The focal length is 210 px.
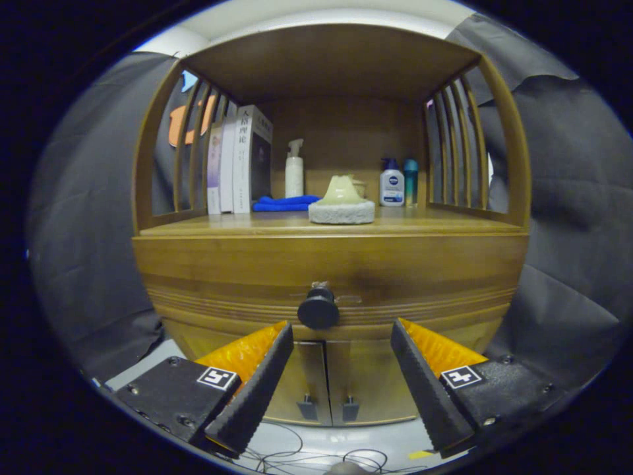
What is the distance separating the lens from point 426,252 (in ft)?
0.642

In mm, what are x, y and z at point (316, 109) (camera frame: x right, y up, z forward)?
(-15, 408, 490)

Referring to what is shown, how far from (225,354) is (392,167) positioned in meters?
0.521

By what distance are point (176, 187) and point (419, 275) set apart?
41.1cm

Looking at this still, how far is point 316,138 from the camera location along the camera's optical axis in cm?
51.0

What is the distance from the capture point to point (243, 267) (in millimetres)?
218

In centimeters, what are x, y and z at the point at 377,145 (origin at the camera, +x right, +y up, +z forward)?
(15.3, 28.1, 49.6)

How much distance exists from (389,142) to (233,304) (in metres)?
0.545

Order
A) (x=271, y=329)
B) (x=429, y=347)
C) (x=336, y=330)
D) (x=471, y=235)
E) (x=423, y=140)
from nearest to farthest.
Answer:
(x=429, y=347) → (x=271, y=329) → (x=471, y=235) → (x=336, y=330) → (x=423, y=140)

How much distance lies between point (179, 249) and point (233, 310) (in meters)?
0.108

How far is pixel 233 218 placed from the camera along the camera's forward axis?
1.059 ft

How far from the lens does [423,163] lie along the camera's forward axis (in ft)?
1.593

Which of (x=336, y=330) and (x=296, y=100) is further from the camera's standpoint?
(x=296, y=100)

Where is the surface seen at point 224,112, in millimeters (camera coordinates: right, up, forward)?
(-250, 363, 410)

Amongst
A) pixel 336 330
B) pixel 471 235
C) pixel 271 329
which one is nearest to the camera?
pixel 271 329

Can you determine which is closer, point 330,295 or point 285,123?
point 330,295

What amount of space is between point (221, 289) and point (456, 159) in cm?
48.0

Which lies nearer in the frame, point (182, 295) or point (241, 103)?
point (182, 295)

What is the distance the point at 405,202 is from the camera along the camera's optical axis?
0.499 meters

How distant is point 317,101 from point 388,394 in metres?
0.801

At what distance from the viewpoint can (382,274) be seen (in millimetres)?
205

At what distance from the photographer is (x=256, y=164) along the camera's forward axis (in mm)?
433

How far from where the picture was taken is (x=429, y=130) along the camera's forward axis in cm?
42.9
